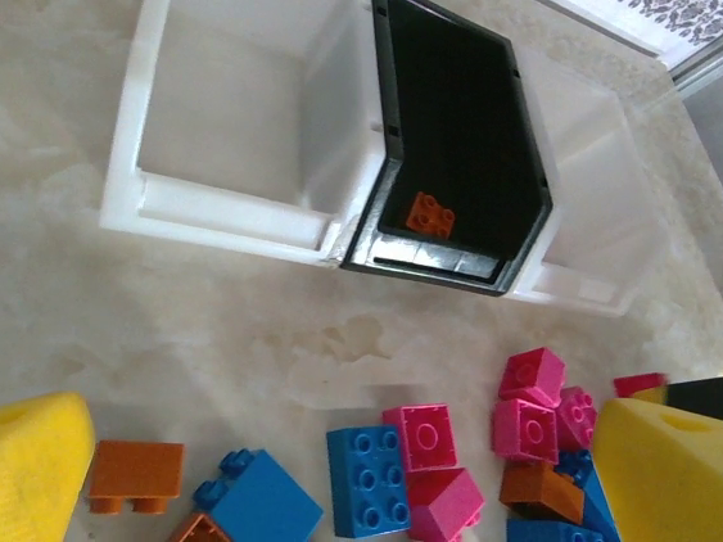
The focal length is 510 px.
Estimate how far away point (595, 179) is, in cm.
41.1
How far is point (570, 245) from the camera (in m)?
0.419
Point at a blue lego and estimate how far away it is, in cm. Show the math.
Pixel: (370, 506)
Endpoints: (332, 484), (403, 478)
Size in pixels = √((403 − 332)² + (484 − 478)²) = 71 px
Actual size ≈ 3.5 cm
Depth = focal length × actual size ÷ size in pixels = 510 × 3.5 ÷ 71 = 25.1 cm
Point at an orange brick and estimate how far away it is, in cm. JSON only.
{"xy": [540, 493], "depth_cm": 27.3}
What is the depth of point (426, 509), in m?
0.238
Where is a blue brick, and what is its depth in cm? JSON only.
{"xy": [573, 464], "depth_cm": 30.5}
